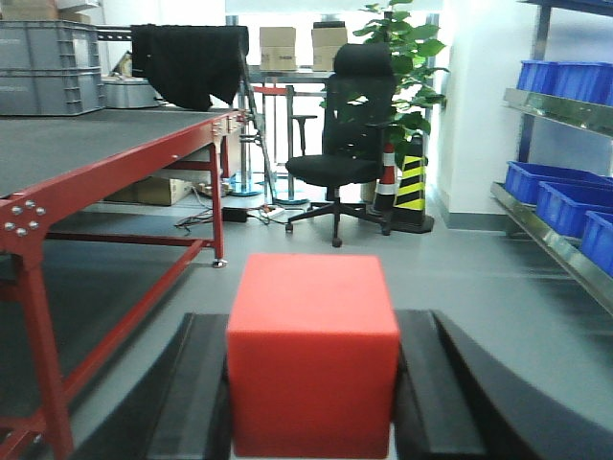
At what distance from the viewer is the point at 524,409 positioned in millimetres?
61

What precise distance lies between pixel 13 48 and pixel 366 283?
264.8 cm

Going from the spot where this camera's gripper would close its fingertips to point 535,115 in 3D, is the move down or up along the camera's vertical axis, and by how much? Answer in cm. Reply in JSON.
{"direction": "up", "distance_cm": 47.6}

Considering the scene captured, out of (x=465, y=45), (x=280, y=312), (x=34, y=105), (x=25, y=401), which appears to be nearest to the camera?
(x=280, y=312)

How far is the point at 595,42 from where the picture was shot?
8.192 ft

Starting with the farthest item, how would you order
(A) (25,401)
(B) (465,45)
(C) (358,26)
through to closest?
1. (C) (358,26)
2. (B) (465,45)
3. (A) (25,401)

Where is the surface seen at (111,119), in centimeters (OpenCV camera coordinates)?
(-90.8, -44.4, 223.2)

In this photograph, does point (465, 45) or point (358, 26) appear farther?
point (358, 26)

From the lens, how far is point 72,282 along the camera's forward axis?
2.373 meters

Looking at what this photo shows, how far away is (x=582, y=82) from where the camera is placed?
191.7cm

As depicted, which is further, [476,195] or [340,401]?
[476,195]

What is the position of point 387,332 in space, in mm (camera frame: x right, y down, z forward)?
(15, 21, 85)

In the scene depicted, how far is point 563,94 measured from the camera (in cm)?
207.2

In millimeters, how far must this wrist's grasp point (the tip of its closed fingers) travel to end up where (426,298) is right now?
2039

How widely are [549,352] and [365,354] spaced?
186.5 cm

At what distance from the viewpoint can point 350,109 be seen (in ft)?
9.953

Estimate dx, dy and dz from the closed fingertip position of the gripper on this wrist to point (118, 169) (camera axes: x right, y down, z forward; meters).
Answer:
(-0.563, -0.165, 1.310)

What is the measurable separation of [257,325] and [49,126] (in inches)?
88.97

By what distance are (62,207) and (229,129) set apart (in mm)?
1444

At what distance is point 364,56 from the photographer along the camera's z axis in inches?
114.12

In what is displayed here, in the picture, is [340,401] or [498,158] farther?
[498,158]

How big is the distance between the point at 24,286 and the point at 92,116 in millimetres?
1493

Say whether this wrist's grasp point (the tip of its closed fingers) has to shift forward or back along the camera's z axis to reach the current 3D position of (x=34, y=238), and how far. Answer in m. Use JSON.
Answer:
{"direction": "forward", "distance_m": 0.943}

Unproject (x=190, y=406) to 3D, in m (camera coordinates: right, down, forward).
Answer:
(-0.022, 0.037, 0.090)

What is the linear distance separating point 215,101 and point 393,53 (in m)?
1.205

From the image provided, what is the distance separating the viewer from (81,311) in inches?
81.87

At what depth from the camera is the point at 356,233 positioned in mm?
2889
